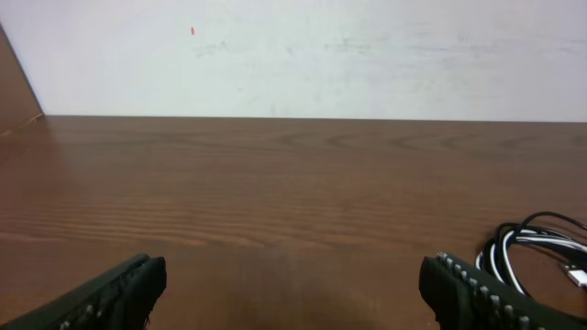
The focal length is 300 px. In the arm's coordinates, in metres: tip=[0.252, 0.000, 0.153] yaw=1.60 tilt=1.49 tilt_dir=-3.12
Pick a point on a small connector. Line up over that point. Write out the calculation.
Small connector: pixel (571, 271)
Where the gripper would land: below the image
Error right in the image ≈ 0.271 m
Error up in the image ≈ 0.127 m
Image right, in the arm's axes = (cos(yaw), sin(yaw)) = (cos(1.60), sin(1.60)) = (-0.029, 1.000)
Image up, in the arm's axes = (-sin(yaw), cos(yaw)) = (-1.000, -0.029)
Move = error right × image right + error up × image up = 0.271 × (-0.029, 1.000) + 0.127 × (-1.000, -0.029) = (-0.135, 0.267) m
Target = tip + move = (0.252, 0.000) + (-0.135, 0.267) = (0.117, 0.267) m
Distance to move = √((-0.135)² + 0.267²) = 0.299 m
Lined up already (within 0.02 m)? 0.299 ≥ 0.02, so no
